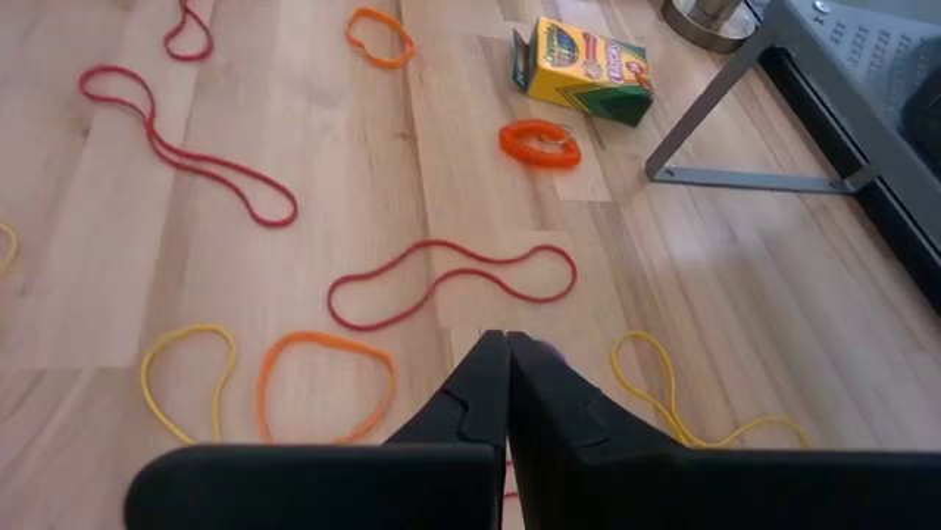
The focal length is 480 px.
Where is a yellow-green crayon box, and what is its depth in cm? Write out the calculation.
Position in the image: (580, 71)
Edges: (514, 50), (650, 89)
Size in pixels = √((650 − 514)² + (89 − 50)²) = 141 px
Physical size ≈ 11.2 cm
Depth = focal length × physical size / size in pixels = 480 × 11.2 / 141 = 38.1 cm
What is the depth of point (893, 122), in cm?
20.2
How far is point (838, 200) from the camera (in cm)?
40.7
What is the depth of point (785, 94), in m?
0.479
